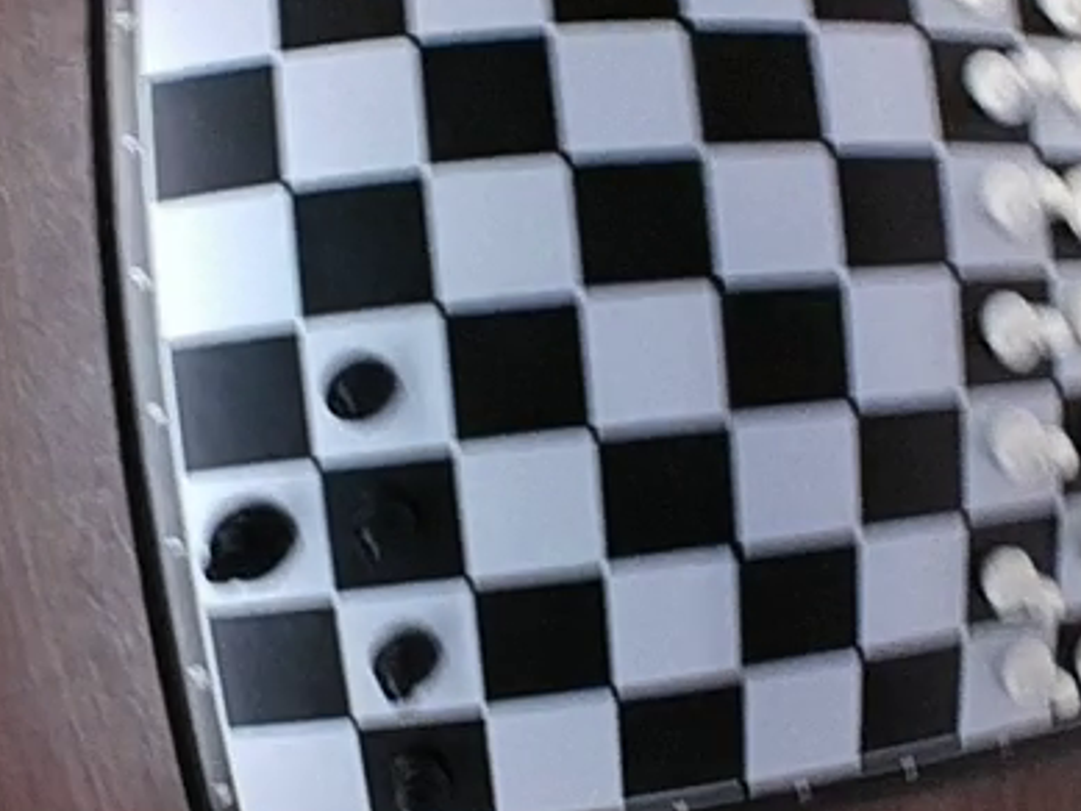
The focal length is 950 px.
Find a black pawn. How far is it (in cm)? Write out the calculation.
Location: (362, 387)
Edges: (335, 415), (386, 364)
Apparent size = sqrt((386 - 335)**2 + (415 - 364)**2) = 72 px
True size ~ 1.6 cm
Distance from the camera = focal length * true size / apparent size = 950 * 1.6 / 72 = 21.1 cm
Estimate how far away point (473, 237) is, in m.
0.205
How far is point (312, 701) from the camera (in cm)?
21.8
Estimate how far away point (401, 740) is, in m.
0.221
